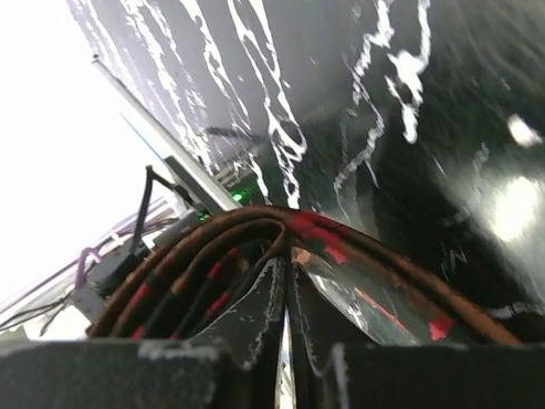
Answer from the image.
**Question:** Assess if the spot at pixel <44, 206> is at a larger distance from the camera than the spot at pixel <373, 217>. (yes/no)
**Answer:** yes

**Question:** What's the distance from my viewpoint to the spot at pixel <155, 20>? Tell me briefly.
**Answer:** From where the picture was taken, the spot at pixel <155, 20> is about 24.5 cm away.

**Question:** distance camera the spot at pixel <427, 226>
Tell me briefly.
**Answer:** The spot at pixel <427, 226> sits 13.8 cm from the camera.

